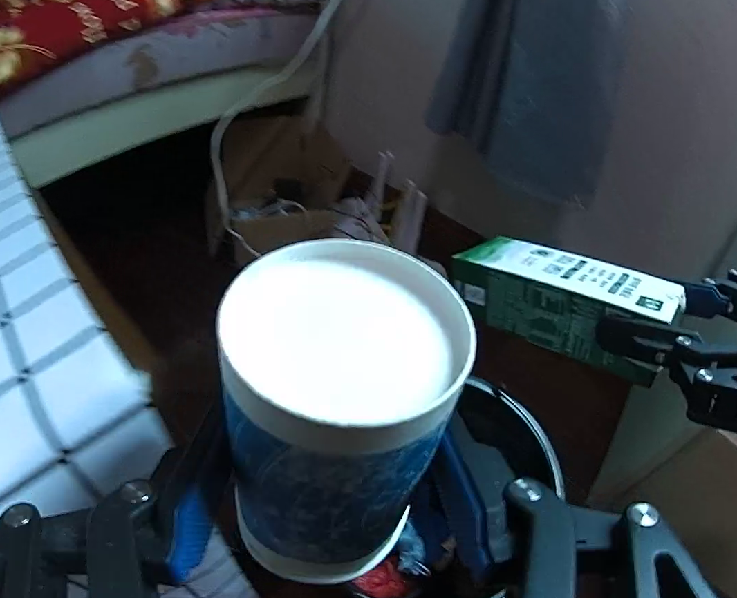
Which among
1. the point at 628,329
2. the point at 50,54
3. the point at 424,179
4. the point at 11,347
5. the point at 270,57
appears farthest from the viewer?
the point at 424,179

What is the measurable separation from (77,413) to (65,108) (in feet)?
1.983

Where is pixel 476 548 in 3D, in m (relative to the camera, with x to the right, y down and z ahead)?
(0.022, 0.047, 0.069)

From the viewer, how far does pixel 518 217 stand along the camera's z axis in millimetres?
818

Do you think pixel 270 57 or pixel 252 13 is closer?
pixel 252 13

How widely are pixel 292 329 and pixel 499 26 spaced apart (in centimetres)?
62.4

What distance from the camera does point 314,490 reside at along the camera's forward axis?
0.081m

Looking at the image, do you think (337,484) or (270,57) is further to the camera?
(270,57)

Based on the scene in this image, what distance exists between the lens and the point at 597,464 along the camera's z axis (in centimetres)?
62.0

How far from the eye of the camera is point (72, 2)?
0.408 meters

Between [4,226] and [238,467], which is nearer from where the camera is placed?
[238,467]

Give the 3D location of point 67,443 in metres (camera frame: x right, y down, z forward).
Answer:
(-0.103, 0.051, 0.113)

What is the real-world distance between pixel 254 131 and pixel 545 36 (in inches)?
26.32

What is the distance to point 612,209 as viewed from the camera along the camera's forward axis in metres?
0.676

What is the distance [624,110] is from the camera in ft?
1.876

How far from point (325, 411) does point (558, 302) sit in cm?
16.2

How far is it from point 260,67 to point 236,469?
0.858m

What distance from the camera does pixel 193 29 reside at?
57.6 centimetres

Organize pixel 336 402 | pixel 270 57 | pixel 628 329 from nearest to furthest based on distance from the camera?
1. pixel 336 402
2. pixel 628 329
3. pixel 270 57

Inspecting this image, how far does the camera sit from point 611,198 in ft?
2.187

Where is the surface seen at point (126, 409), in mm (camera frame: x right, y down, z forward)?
(-86, 40, 129)

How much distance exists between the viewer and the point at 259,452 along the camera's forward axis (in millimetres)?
81

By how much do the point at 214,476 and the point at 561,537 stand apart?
0.077m
